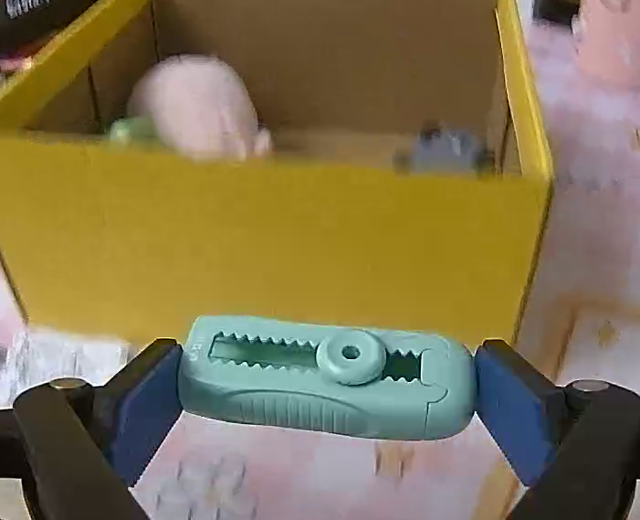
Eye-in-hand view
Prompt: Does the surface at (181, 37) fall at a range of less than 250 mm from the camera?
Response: nope

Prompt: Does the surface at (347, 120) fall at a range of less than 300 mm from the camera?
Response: nope

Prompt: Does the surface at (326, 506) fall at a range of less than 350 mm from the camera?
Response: yep

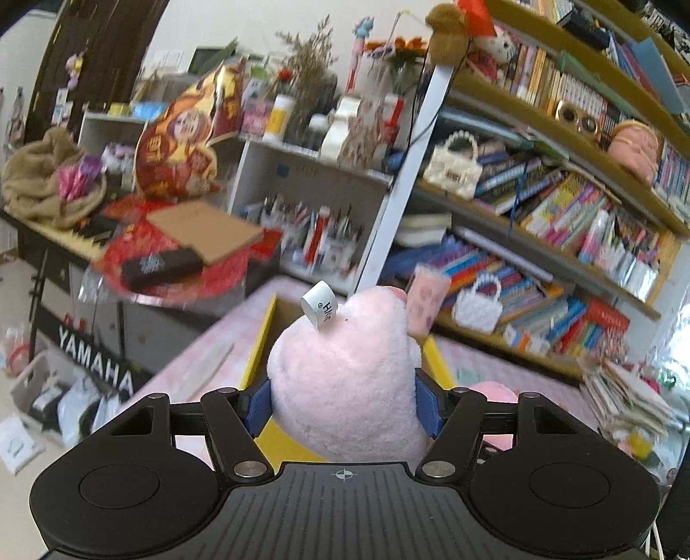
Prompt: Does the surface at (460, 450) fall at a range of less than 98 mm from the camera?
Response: yep

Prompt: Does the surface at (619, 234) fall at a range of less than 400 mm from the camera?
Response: nope

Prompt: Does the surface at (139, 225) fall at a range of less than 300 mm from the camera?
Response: nope

